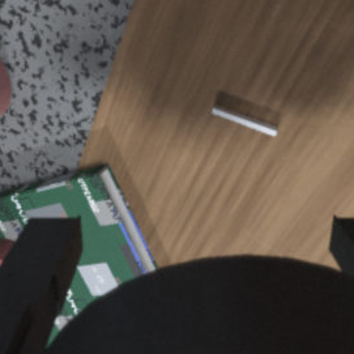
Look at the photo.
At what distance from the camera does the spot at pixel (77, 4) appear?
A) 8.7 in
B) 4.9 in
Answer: A)
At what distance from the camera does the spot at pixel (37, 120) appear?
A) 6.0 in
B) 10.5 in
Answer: B)
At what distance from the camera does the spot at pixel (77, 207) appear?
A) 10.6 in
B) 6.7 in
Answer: A)
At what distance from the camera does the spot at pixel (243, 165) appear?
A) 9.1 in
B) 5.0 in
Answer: A)
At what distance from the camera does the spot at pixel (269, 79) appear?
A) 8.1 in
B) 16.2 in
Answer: A)
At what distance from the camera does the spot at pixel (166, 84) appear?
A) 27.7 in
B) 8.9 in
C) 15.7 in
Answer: B)
